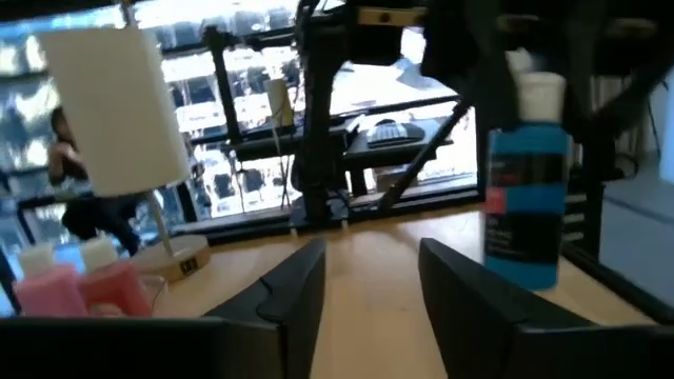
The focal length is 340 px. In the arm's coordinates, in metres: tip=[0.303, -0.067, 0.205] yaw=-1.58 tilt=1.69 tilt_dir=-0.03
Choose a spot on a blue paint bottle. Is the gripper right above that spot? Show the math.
Blue paint bottle: at (522, 200)
Going straight down, the gripper lands: below the picture
Gap right in the picture ≈ 0.081 m
Gap up in the picture ≈ 0.066 m
Picture right, in the arm's axes = (cos(yaw), sin(yaw)) = (cos(-1.58), sin(-1.58)) = (-0.009, -1.000)
Picture up, in the arm's axes = (-sin(yaw), cos(yaw)) = (1.000, -0.009)
Move = gap right × picture right + gap up × picture up = 0.081 × (-0.009, -1.000) + 0.066 × (1.000, -0.009) = (0.065, -0.082) m
Goal = tip + move = (0.303, -0.067) + (0.065, -0.082) = (0.368, -0.149) m
Distance to move = √(0.065² + (-0.082)²) = 0.105 m
Lined up (within 0.02 m)? 0.105 ≥ 0.02, so no
